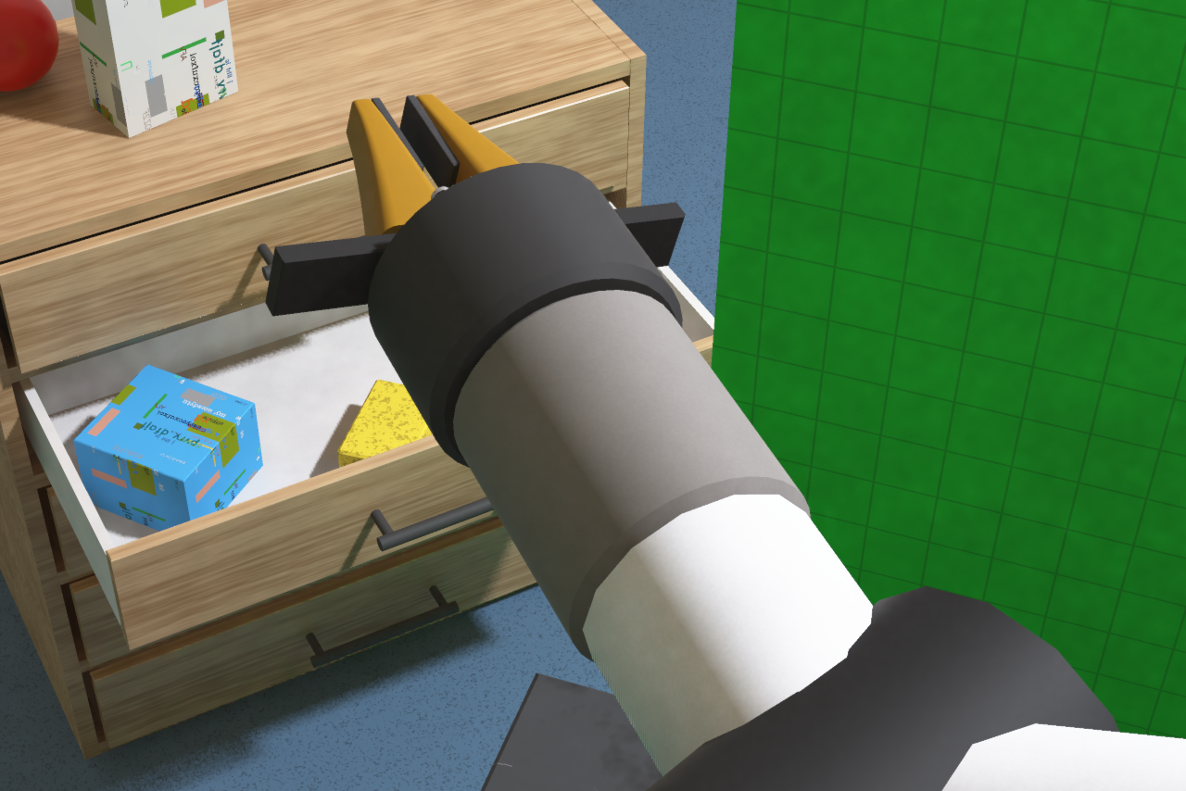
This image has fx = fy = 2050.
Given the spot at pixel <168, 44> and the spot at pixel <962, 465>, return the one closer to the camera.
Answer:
spot at pixel <962, 465>
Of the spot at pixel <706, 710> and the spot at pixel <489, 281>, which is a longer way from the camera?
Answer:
spot at pixel <489, 281>
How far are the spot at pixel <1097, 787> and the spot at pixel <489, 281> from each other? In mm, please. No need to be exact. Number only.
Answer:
176
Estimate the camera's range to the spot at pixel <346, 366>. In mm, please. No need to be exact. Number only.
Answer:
1693
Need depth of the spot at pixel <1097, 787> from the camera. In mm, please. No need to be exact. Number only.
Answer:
352
